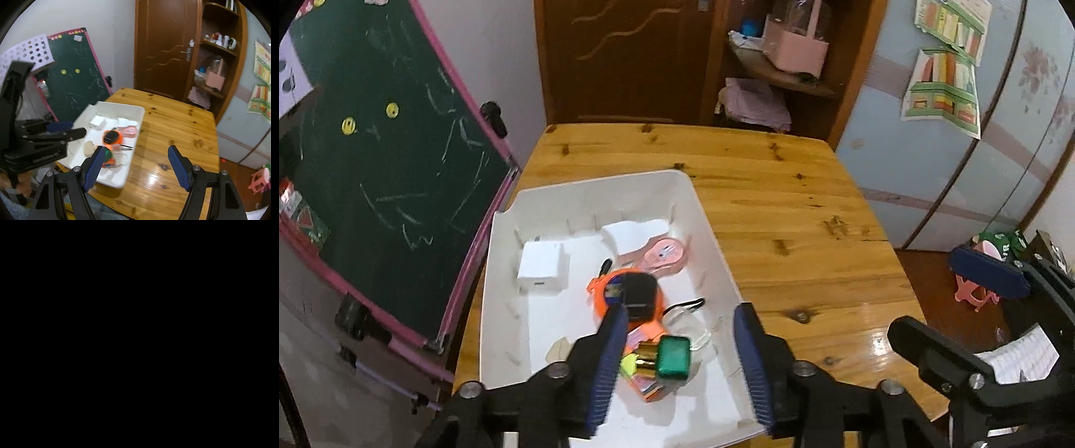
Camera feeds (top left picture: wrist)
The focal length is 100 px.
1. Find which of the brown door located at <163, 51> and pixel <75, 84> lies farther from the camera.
The brown door located at <163, 51>.
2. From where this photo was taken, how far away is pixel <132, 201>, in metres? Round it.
~0.24 m.
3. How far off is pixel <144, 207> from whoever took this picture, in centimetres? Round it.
~22 cm.
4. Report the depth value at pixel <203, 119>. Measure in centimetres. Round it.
~51 cm.
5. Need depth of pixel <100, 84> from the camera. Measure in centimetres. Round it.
~76 cm.
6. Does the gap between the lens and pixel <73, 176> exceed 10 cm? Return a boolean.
False
